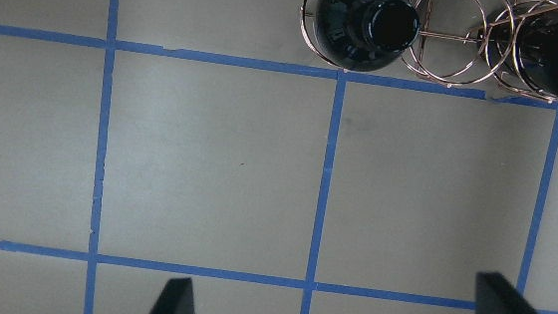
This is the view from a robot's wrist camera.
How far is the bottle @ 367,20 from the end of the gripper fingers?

Estimated at 130 mm.

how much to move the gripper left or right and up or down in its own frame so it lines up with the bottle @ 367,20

It's 23 mm right and 99 mm up.

